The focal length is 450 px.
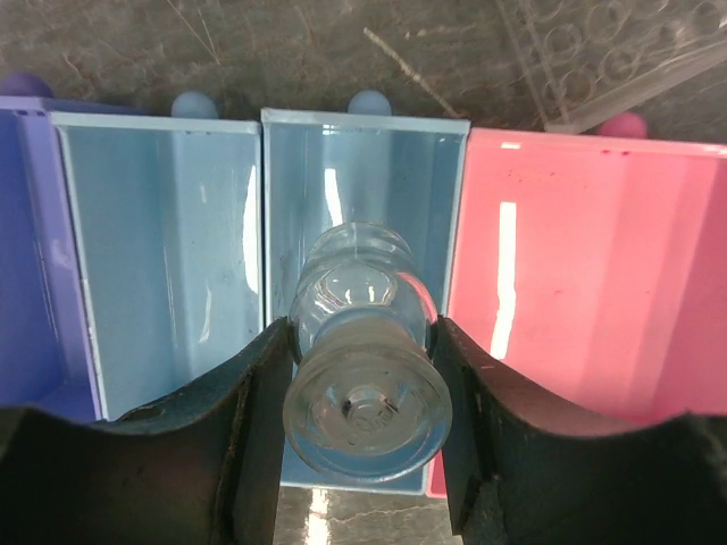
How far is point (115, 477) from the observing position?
48 millimetres

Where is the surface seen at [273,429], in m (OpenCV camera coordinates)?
(-0.024, 0.039, 0.110)

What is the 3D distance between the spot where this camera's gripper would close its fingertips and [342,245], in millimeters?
30

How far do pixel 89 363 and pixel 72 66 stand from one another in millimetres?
150

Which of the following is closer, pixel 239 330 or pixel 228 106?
pixel 228 106

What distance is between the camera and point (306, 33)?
8.51 inches

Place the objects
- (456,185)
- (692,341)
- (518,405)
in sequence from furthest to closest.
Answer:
(692,341) > (456,185) > (518,405)

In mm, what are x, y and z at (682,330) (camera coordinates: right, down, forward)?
(180, 33, 254)

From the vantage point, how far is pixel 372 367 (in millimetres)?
104

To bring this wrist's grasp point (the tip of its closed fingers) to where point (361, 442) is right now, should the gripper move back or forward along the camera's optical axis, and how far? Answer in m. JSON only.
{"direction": "back", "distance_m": 0.042}

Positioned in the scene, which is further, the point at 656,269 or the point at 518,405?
the point at 656,269

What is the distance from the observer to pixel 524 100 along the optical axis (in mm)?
223

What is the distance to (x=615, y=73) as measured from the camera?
0.190m

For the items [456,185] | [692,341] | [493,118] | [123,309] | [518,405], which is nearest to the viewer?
[518,405]

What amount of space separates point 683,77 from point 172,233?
257 mm

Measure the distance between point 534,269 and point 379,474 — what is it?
169mm

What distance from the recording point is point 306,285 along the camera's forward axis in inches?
5.42

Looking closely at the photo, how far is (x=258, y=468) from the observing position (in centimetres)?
9.5

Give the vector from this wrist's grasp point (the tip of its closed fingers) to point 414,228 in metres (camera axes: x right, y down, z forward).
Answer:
(0.025, -0.043, 0.091)

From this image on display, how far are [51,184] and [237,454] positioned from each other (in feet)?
0.757

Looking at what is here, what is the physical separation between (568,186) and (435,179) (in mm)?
72

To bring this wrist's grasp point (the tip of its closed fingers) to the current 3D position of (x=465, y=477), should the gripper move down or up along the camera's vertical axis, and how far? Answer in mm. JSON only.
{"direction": "down", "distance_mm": 26}

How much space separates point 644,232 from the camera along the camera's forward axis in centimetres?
23.9

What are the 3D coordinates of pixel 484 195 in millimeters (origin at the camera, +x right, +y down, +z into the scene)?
(60, -41, 234)

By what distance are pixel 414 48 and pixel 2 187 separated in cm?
21.8

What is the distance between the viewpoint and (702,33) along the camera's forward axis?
18.5 centimetres

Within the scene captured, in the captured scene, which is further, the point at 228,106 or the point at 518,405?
the point at 228,106
